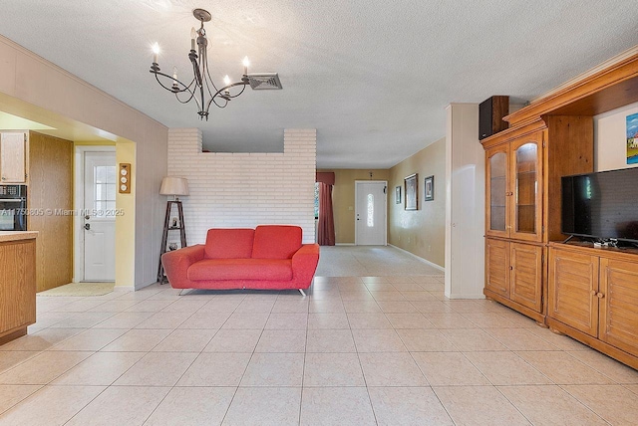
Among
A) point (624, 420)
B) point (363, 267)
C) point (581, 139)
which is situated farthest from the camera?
point (363, 267)

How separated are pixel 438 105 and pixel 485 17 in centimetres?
175

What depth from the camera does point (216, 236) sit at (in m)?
4.41

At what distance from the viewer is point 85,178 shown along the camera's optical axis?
4.64 m

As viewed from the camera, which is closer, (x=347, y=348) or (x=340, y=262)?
(x=347, y=348)

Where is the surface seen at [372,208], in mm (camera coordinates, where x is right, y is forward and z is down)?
(1646, 9531, -138)

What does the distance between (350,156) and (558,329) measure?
5.49 meters

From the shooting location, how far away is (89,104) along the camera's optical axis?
10.8 ft

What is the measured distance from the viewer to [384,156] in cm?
745

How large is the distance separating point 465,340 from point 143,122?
4638 millimetres

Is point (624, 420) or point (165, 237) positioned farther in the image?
point (165, 237)

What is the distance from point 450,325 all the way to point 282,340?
5.05 ft

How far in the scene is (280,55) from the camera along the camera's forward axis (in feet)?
8.48

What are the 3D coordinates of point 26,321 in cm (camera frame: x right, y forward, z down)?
(-245, 259, 92)

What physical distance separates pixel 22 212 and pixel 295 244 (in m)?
3.50

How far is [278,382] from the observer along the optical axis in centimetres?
190

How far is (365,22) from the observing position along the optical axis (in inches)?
83.7

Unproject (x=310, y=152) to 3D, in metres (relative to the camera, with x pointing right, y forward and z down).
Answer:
(-0.13, 4.88, -0.95)

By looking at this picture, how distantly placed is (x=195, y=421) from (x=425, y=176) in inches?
232

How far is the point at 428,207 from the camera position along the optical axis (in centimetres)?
632

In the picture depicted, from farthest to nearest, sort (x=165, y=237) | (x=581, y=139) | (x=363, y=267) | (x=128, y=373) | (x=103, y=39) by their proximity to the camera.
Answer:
(x=363, y=267) > (x=165, y=237) > (x=581, y=139) > (x=103, y=39) > (x=128, y=373)

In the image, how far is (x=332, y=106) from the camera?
12.5 ft
